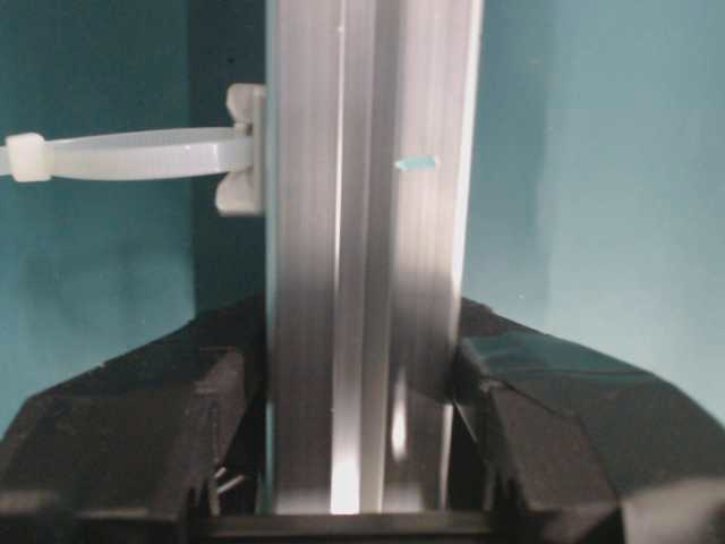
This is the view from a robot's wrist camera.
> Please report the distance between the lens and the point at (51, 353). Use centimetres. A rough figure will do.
Approximately 17 centimetres
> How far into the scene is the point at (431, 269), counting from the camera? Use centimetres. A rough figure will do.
Approximately 12 centimetres
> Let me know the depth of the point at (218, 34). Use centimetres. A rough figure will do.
Approximately 15 centimetres
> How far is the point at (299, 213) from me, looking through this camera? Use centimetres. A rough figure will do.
Approximately 11 centimetres
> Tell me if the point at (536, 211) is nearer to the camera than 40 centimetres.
Yes
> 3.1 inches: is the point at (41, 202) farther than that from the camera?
Yes
